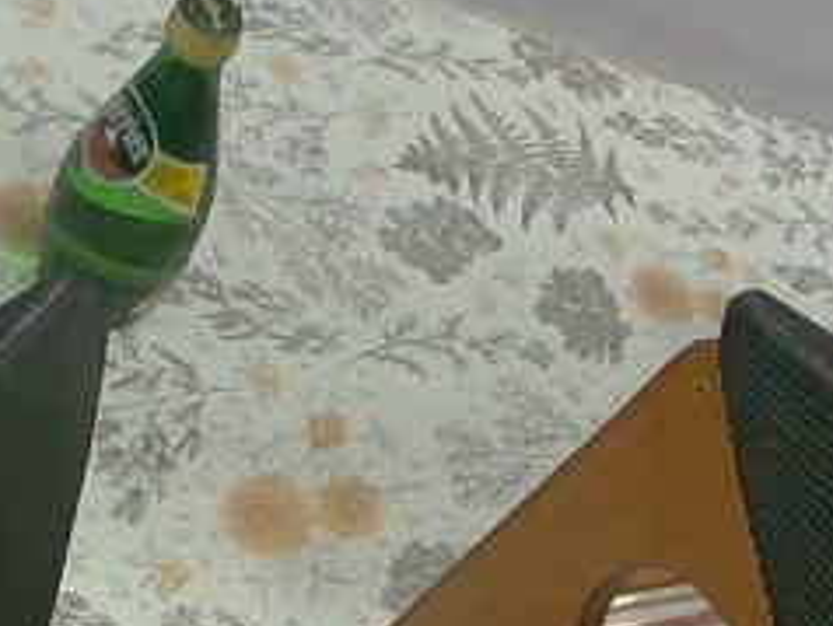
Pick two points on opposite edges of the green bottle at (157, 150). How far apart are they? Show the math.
Physical size ~ 5.4 cm
Endpoints: (96, 119), (215, 179)
Apparent size = sqrt((215 - 96)**2 + (179 - 119)**2) = 133 px
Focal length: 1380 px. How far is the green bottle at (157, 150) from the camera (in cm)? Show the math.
Depth = focal length * physical size / apparent size = 1380 * 5.4 / 133 = 56.0 cm
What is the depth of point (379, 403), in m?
0.667
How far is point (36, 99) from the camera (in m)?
0.697
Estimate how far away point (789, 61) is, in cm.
94.0
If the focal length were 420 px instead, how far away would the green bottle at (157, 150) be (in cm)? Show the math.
Depth = focal length * physical size / apparent size = 420 * 5.4 / 133 = 17.1 cm
